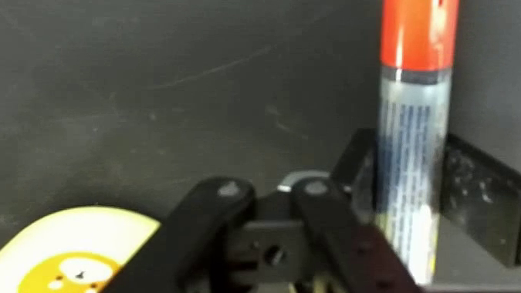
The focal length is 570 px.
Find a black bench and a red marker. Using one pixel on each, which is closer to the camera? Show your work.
Black bench: pixel (0, 50), depth ≈ 18.2 cm
Red marker: pixel (414, 105), depth ≈ 14.5 cm
Compare the depths: 14.5 < 18.2
Answer: red marker
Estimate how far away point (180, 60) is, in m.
0.177
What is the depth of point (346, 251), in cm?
9.8
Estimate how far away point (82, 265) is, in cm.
16.4
